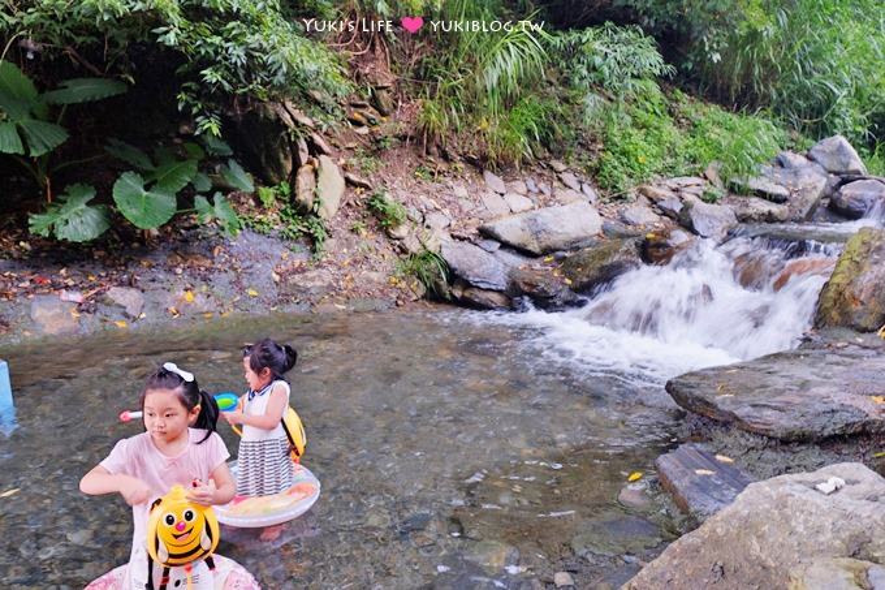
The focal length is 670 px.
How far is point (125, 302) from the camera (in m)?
5.844
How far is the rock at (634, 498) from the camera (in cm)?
315.8
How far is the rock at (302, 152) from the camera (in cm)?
727.7
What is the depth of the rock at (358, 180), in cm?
759.8
